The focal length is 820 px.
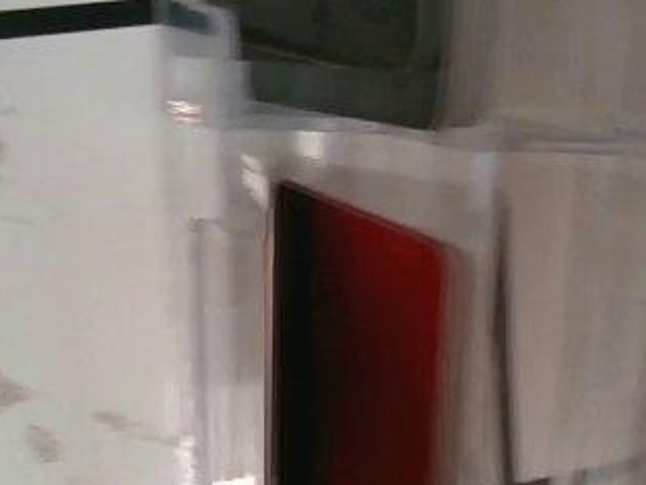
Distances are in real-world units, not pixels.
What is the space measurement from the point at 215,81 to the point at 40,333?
0.05 metres

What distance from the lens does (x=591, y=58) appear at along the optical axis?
14.6 cm

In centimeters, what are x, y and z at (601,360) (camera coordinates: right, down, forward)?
(5.7, 2.4, 16.1)

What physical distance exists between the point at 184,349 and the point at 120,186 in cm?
2.9

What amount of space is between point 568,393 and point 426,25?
0.10 m

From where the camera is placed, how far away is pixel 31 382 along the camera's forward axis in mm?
136

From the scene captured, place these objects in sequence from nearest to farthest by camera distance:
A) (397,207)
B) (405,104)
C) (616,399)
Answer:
(405,104)
(397,207)
(616,399)

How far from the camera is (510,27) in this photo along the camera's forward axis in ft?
0.46

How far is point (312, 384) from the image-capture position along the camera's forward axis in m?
0.13

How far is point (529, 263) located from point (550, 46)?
39 millimetres

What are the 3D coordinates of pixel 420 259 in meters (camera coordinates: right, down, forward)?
(0.011, 0.002, 0.095)

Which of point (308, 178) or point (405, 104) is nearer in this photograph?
point (405, 104)

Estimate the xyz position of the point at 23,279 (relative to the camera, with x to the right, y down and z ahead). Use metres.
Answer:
(-0.047, 0.006, 0.132)

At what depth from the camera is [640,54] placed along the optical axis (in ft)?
0.49

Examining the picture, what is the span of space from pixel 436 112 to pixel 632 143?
81mm

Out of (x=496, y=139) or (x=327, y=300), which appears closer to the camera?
(x=327, y=300)

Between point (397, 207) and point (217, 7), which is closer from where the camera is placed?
point (217, 7)

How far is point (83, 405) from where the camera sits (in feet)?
0.46

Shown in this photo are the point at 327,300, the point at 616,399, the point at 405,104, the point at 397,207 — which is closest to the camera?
the point at 405,104

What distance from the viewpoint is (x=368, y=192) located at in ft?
0.47

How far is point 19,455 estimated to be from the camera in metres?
0.14

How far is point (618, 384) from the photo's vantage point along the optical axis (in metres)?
0.16
